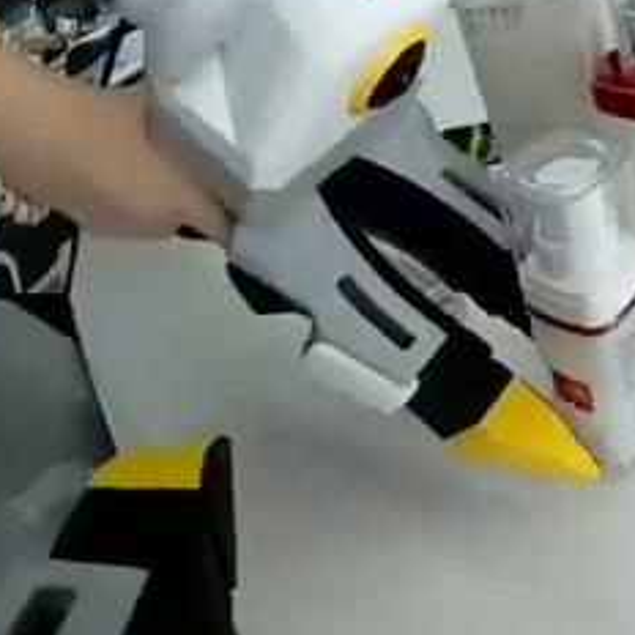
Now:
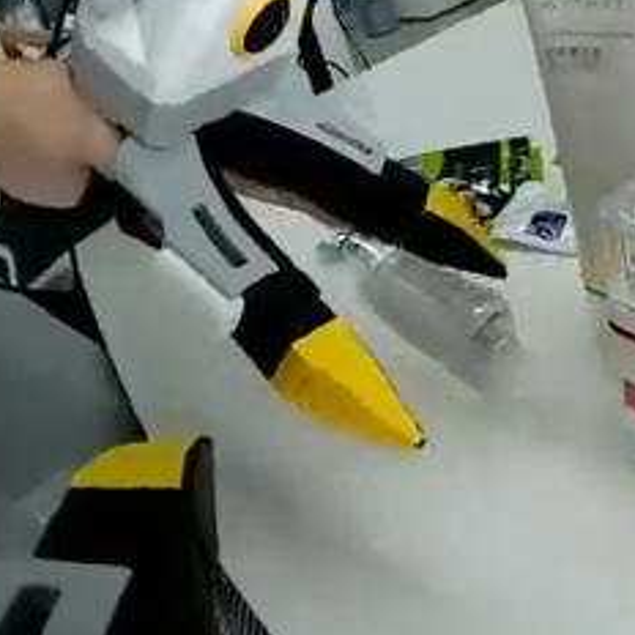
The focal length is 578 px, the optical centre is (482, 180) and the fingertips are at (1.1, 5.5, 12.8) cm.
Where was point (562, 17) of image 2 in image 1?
out of view
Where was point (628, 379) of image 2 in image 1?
[555, 369]
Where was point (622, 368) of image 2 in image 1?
[549, 357]
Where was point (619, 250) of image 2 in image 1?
[530, 222]
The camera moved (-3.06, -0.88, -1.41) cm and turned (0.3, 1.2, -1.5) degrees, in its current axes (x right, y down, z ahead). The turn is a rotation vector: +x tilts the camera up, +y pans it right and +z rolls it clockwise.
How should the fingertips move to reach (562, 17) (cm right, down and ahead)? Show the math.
Match in image 1: out of view, so can't triangulate
Depth by eye ~ 19.4 cm
Right of the camera ~ 2.8 cm
Down from the camera ~ -5.6 cm
From the fingertips = (right, down, depth) - fingertips = (2.8, -5.6, 19.4) - (1.1, 5.5, 12.8) = (1.7, -11.1, 6.6) cm
If I closed now, would that point be between the fingertips? no
